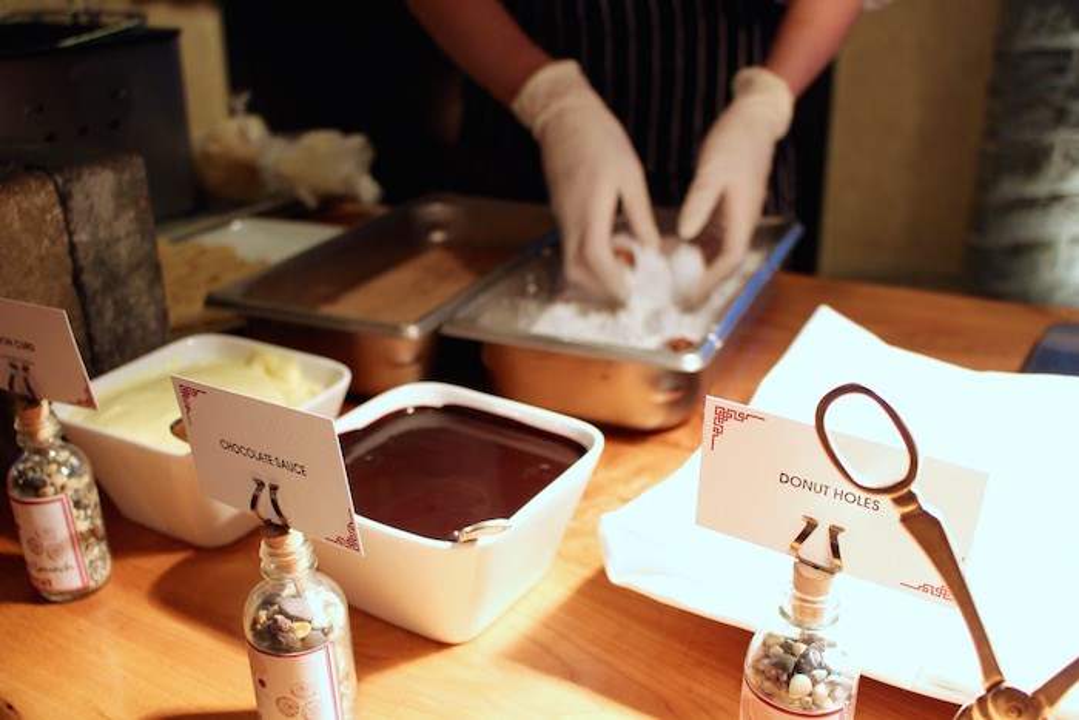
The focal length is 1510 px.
distance camera to the white latex glove at column 588, row 174:
118 centimetres
distance camera to the white square bowl at column 171, row 469:
85 centimetres
distance camera to the spot at pixel column 137, row 461:
86 centimetres
distance camera to the spot at pixel column 270, row 315:
106 centimetres
distance camera to the spot at pixel column 68, row 84:
125 centimetres
distance camera to the spot at pixel column 227, row 594:
85 centimetres
